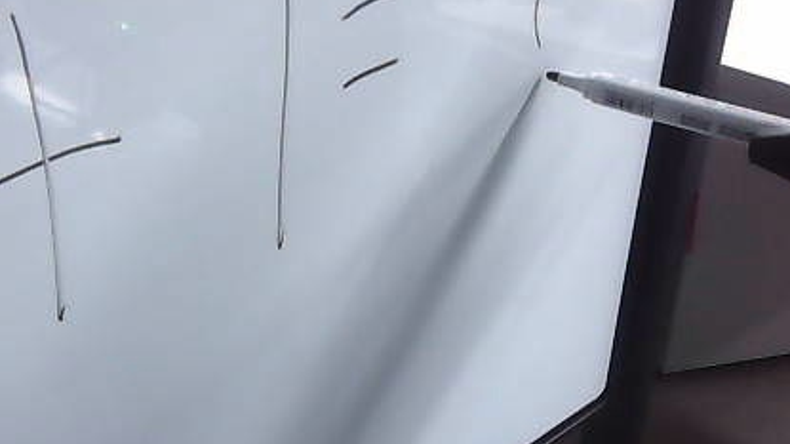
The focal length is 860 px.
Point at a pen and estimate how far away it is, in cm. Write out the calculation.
Position in the image: (693, 113)
Edges: (549, 78), (785, 135)
Apparent size = sqrt((785 - 549)^2 + (135 - 78)^2) = 243 px
True size: about 11.7 cm
Distance from the camera = focal length * true size / apparent size = 860 * 11.7 / 243 = 41.4 cm
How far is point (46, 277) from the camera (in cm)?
29.8
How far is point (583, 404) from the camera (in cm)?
61.3
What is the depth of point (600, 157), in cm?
49.7
